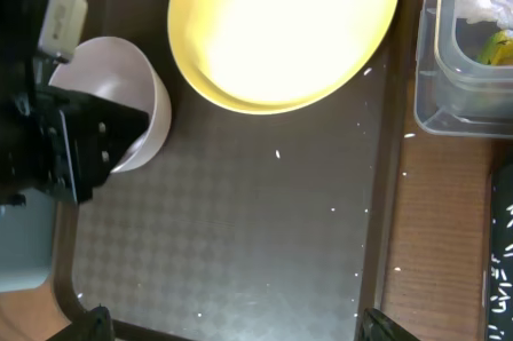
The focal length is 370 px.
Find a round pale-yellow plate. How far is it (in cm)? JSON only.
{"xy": [269, 53], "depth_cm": 30.7}
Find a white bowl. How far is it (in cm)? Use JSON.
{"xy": [109, 72], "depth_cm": 35.7}
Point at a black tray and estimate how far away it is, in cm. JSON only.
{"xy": [228, 286], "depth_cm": 31.5}
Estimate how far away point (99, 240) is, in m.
0.363
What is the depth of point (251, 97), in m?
0.310
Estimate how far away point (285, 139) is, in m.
0.303
